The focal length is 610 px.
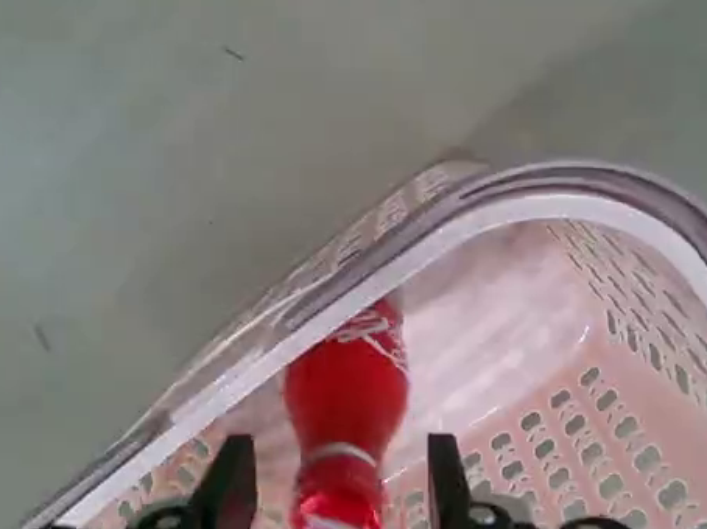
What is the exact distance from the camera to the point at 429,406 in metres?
0.381

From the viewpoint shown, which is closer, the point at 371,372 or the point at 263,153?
the point at 371,372

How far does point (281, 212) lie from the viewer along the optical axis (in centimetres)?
34.1

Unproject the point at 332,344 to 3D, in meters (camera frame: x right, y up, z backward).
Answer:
(-0.009, -0.036, -0.277)

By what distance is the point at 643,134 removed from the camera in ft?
1.076

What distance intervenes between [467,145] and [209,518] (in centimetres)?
25.7

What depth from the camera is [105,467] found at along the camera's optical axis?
204mm

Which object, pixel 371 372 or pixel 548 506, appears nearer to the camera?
pixel 371 372

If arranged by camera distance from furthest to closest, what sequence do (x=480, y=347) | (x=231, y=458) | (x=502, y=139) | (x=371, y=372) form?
(x=480, y=347)
(x=502, y=139)
(x=371, y=372)
(x=231, y=458)

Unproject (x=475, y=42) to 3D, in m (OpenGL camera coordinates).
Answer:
(0.063, 0.115, -0.307)

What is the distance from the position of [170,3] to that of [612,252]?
237mm

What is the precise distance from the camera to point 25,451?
0.400m

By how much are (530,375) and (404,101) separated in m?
0.181

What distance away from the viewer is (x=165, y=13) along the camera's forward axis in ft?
0.977

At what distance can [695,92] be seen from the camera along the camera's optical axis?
0.320 m

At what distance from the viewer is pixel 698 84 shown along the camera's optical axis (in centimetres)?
31.8

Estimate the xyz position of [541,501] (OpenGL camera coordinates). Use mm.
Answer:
(96, -121, -307)

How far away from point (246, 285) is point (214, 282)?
19 mm

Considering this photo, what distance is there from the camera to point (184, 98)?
0.315 metres

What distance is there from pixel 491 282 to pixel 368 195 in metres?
0.088

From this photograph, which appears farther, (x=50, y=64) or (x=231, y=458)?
(x=50, y=64)

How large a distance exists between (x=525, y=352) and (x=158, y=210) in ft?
0.755

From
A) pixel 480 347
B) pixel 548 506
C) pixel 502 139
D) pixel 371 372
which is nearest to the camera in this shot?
pixel 371 372
